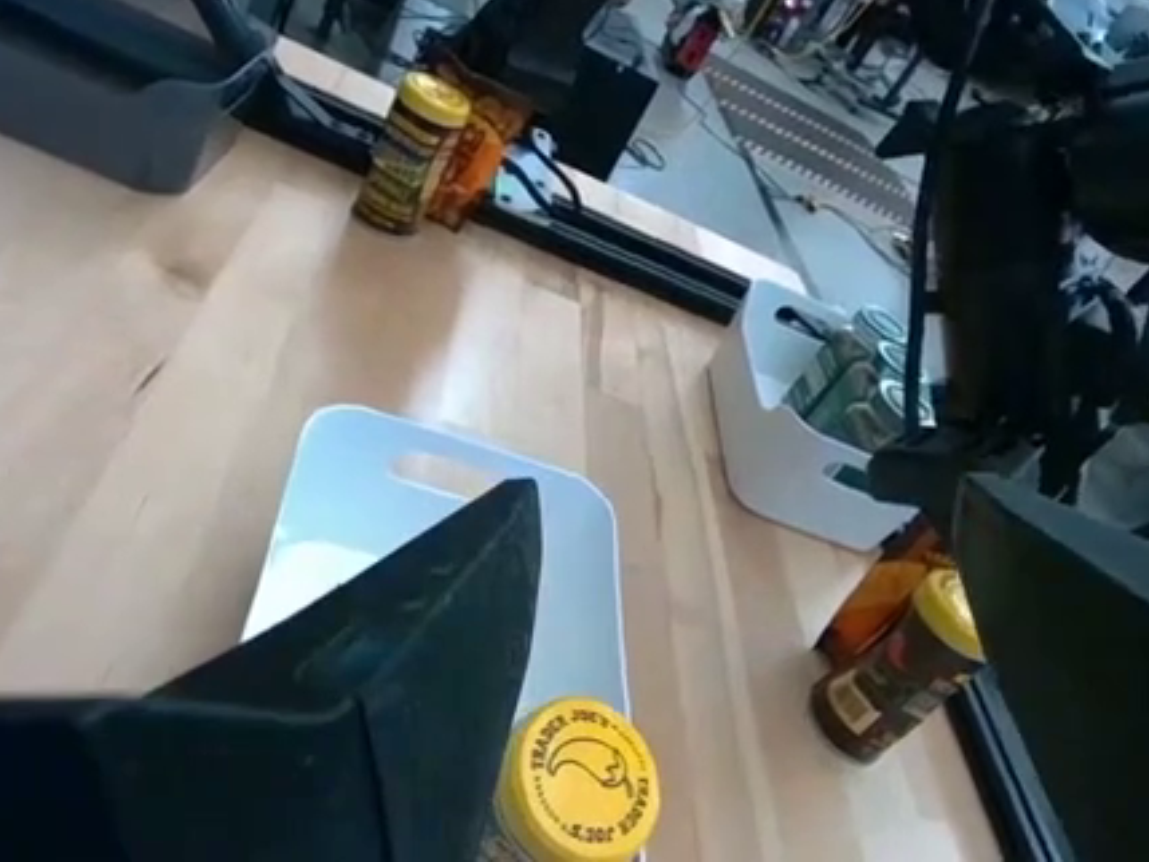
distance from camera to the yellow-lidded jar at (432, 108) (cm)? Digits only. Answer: 57.3
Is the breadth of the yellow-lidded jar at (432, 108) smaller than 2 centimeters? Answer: no
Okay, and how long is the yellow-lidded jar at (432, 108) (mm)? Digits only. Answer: 112
